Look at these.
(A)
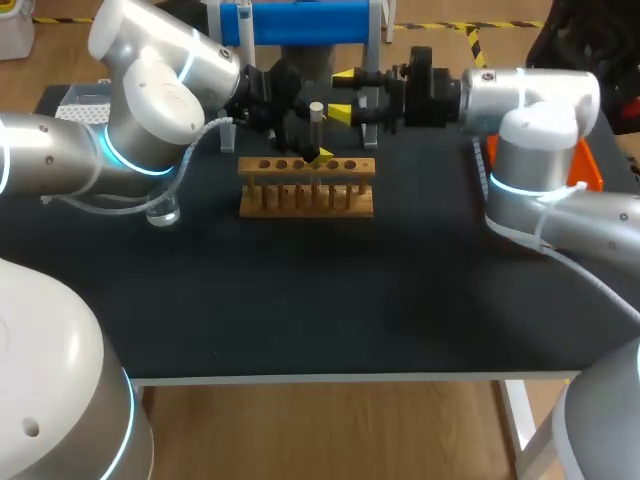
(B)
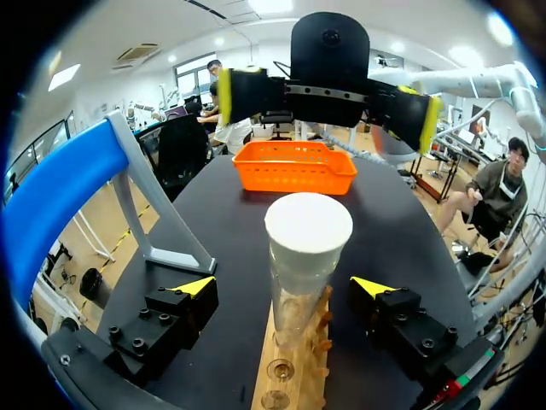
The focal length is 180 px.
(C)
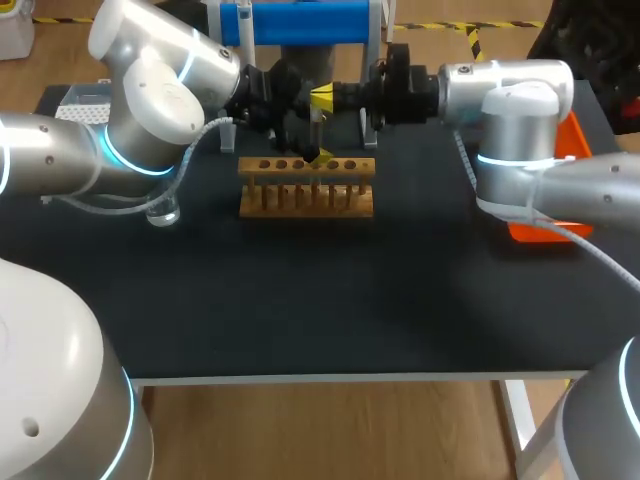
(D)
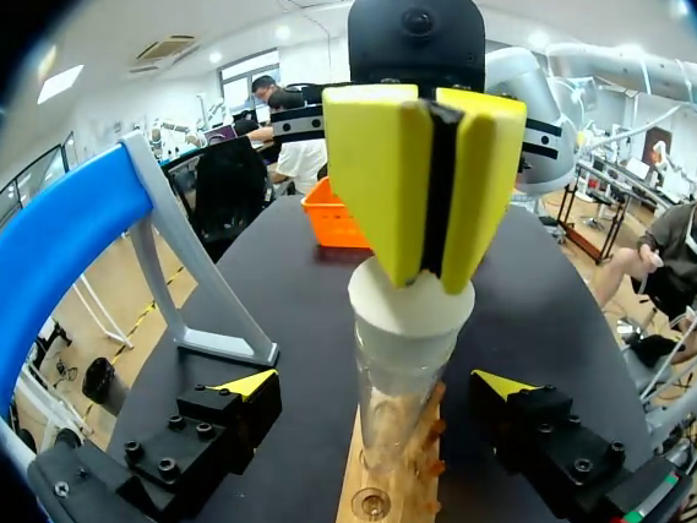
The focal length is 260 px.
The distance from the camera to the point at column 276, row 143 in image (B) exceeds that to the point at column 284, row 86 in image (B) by 38 centimetres.
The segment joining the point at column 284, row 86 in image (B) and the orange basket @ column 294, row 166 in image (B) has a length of 27 centimetres.
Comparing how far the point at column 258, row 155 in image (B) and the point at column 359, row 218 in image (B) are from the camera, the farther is the point at column 258, row 155 in image (B).
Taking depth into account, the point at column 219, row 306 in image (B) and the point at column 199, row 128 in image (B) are 97 centimetres apart.
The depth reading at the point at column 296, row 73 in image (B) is 11 centimetres.
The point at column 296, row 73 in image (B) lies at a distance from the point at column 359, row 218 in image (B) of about 32 centimetres.
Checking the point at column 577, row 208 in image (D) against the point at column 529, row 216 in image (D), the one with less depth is the point at column 529, row 216 in image (D).
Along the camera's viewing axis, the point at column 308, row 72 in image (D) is 409 centimetres out.
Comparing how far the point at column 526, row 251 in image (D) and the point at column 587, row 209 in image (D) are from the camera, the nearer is the point at column 526, row 251 in image (D).
